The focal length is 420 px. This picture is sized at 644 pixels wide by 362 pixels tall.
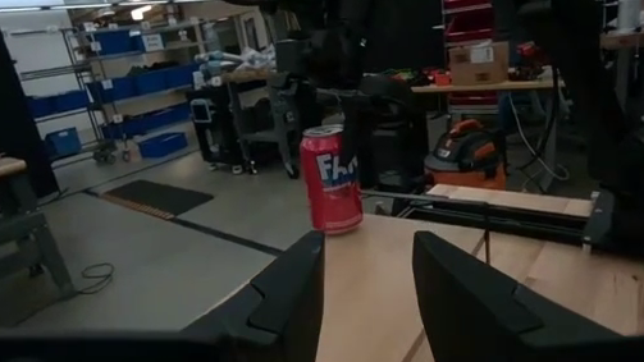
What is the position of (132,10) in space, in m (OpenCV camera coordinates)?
(-2.544, -2.290, 5.607)

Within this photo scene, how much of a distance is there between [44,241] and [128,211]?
53.24 inches

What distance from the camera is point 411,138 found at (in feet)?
10.301

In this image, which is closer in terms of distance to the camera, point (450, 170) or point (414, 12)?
point (450, 170)

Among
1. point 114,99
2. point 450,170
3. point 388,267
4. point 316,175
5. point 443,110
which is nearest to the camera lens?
point 388,267

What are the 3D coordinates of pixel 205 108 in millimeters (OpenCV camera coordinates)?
(-1160, -729, 4171)

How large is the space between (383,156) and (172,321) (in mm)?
1848

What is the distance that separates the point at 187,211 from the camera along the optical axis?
3461 mm

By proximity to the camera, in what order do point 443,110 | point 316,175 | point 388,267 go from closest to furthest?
point 388,267 → point 316,175 → point 443,110

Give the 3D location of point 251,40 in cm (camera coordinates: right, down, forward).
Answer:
(-91.6, -184.0, 543.4)

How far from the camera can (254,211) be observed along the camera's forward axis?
3242mm

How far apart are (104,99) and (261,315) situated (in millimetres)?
5869

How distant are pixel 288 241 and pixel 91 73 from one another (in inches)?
160.03

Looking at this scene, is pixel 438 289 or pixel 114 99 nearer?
pixel 438 289

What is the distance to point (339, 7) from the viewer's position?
1.447 ft

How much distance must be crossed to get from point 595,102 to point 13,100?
176.00 inches

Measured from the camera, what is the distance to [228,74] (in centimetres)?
378.0

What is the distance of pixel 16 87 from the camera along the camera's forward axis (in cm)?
373.3

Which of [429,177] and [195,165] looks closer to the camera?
[429,177]

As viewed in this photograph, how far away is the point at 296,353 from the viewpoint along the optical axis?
67 mm

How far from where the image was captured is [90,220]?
3637 millimetres

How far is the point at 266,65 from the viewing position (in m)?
3.645

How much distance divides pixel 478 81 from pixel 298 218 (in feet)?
5.065
